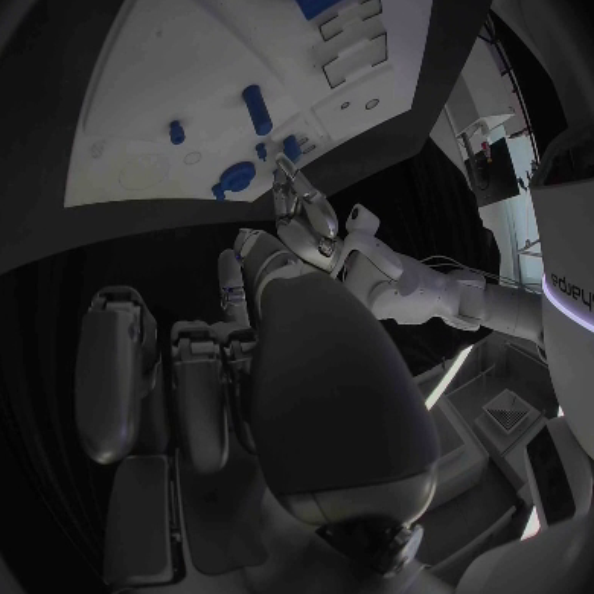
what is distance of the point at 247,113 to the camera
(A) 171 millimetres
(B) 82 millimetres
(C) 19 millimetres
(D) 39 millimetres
(A) 171 millimetres

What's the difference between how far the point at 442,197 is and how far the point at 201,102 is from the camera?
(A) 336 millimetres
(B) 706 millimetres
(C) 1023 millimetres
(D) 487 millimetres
(C) 1023 millimetres

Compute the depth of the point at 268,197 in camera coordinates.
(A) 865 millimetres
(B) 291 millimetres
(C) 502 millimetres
(C) 502 millimetres

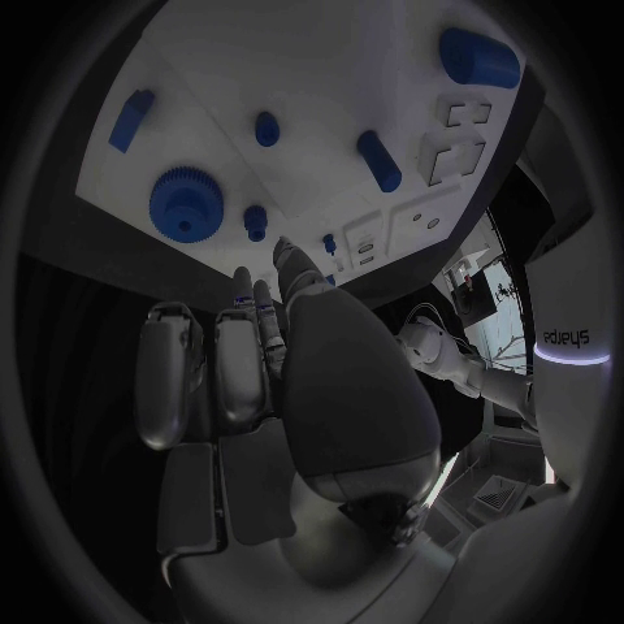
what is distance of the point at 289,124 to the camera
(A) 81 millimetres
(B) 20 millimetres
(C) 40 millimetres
(A) 81 millimetres

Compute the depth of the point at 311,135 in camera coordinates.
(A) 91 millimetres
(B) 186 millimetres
(A) 91 millimetres

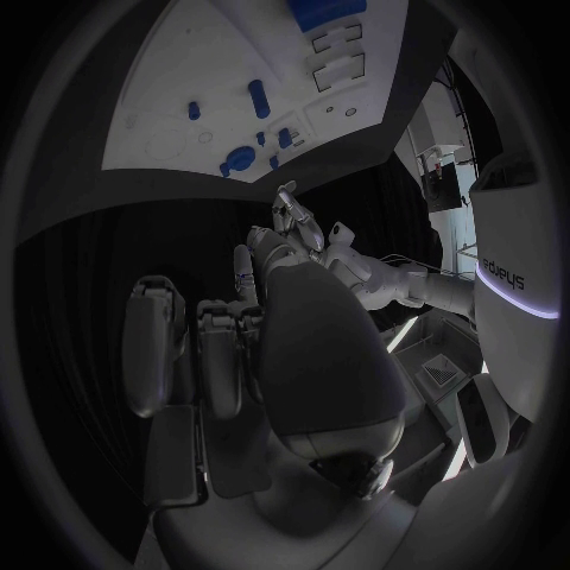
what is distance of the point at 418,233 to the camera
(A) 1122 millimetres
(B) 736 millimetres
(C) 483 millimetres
(A) 1122 millimetres

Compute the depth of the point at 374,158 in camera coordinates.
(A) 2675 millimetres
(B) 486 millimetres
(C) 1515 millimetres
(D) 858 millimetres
(B) 486 millimetres

